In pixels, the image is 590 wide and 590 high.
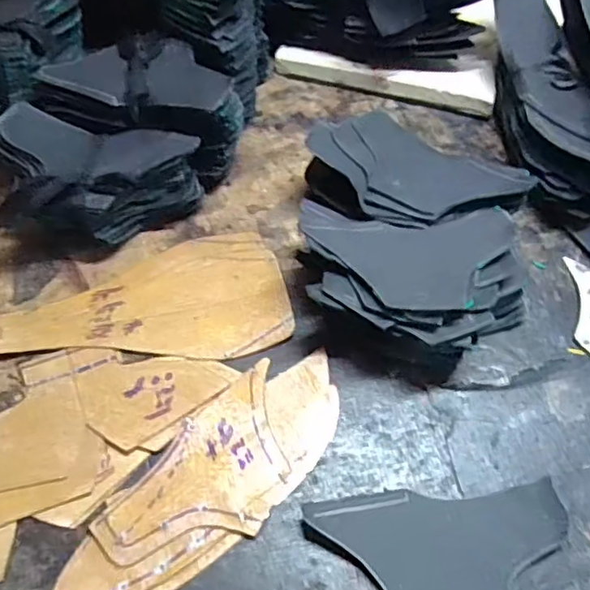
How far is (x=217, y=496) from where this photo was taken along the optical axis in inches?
14.01

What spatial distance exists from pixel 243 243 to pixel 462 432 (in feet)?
0.724

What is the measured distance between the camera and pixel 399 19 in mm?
517

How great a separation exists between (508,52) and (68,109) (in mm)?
386

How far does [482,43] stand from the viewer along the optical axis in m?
0.603

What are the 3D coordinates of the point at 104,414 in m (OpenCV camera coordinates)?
(-0.124, 0.078, 0.385)

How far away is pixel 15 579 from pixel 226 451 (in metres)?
0.133

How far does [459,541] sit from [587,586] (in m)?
0.076

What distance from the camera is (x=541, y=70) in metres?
0.513

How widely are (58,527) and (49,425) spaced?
65 millimetres

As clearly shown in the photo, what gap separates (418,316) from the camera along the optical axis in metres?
0.372

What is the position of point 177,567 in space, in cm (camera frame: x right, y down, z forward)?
(-6.6, 15.5, 33.4)

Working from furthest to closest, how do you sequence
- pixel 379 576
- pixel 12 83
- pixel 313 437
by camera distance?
pixel 12 83
pixel 313 437
pixel 379 576

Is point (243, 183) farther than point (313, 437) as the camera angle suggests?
Yes

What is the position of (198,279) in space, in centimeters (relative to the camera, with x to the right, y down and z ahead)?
(-7.4, -1.2, 45.1)

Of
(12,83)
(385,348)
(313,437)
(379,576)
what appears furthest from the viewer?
(12,83)

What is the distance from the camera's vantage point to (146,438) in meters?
0.376

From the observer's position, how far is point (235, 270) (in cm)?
45.5

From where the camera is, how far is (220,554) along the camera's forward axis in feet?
1.116

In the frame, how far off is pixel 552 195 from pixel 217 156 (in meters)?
0.280

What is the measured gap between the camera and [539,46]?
0.521 m

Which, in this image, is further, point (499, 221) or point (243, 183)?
point (243, 183)

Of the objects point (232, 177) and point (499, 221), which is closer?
point (499, 221)
